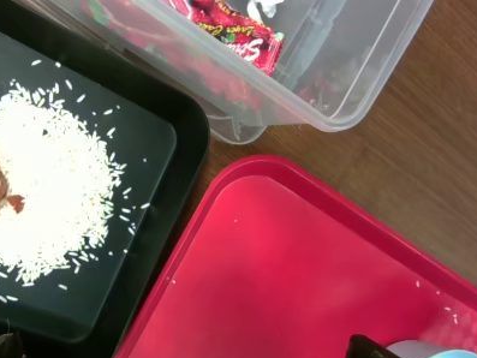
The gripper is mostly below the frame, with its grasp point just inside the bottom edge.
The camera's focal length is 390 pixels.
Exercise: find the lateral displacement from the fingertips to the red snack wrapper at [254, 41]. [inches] Right by 1.8 in.
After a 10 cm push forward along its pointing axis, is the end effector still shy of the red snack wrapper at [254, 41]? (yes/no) Yes.
